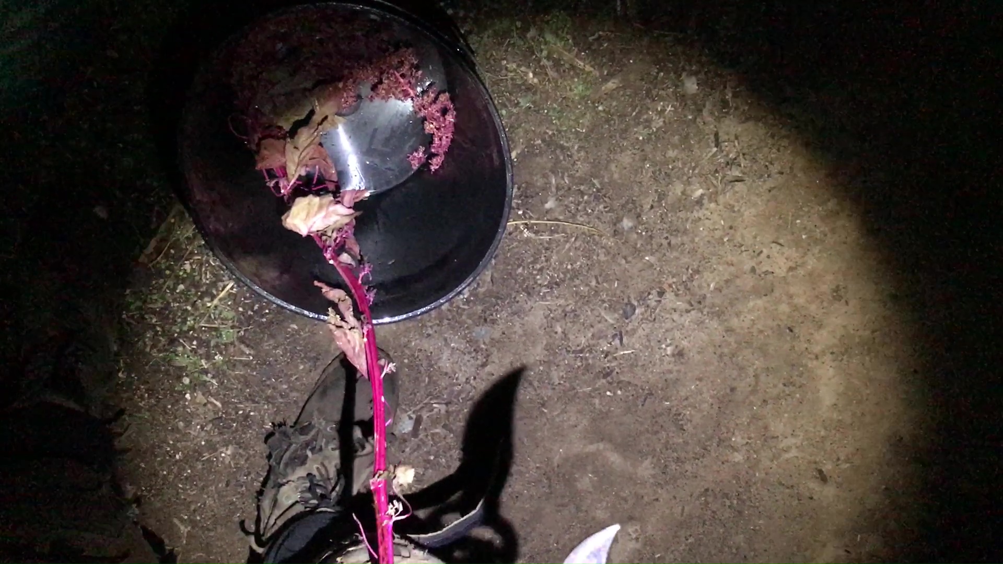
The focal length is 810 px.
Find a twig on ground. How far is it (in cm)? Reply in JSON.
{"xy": [559, 223], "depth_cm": 80.9}
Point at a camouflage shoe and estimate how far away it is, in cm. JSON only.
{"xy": [322, 450], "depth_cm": 78.0}
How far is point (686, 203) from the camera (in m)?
0.806
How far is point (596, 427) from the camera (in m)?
0.820
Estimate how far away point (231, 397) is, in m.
0.803
